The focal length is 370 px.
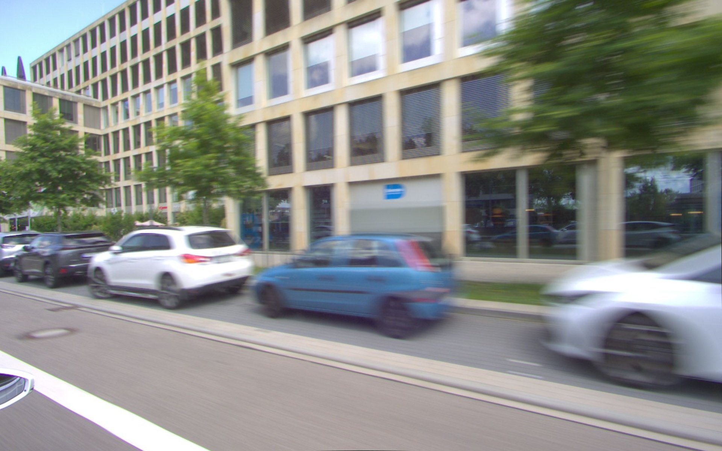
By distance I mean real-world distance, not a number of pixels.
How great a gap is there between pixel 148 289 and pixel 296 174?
41.2 ft

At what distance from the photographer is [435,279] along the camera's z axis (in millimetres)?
5039

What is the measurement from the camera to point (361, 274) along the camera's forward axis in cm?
533

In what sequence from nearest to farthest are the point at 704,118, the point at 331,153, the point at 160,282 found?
the point at 704,118 → the point at 160,282 → the point at 331,153

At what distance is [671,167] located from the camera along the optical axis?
645 centimetres

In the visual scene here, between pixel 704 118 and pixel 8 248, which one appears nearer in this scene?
pixel 704 118

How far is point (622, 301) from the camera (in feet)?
11.5

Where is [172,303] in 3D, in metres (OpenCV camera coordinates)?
(-3.78, 1.37, 7.37)

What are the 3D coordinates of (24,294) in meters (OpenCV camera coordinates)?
(-8.96, 1.58, 9.82)

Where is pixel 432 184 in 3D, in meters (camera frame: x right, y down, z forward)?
(3.06, -1.99, 15.97)

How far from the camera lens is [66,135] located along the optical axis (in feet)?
68.7

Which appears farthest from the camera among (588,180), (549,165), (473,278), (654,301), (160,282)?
(588,180)

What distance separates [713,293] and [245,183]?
42.8ft

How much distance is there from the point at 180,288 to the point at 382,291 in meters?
4.33

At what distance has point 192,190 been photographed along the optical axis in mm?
12132

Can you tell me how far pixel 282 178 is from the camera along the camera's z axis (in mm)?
20111

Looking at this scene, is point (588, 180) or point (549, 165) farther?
point (588, 180)

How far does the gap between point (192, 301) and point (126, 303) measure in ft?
4.79

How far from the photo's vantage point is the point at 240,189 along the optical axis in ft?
45.0

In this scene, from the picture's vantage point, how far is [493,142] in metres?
8.07

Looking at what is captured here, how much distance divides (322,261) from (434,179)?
10763 millimetres

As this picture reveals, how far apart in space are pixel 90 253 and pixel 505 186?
193ft
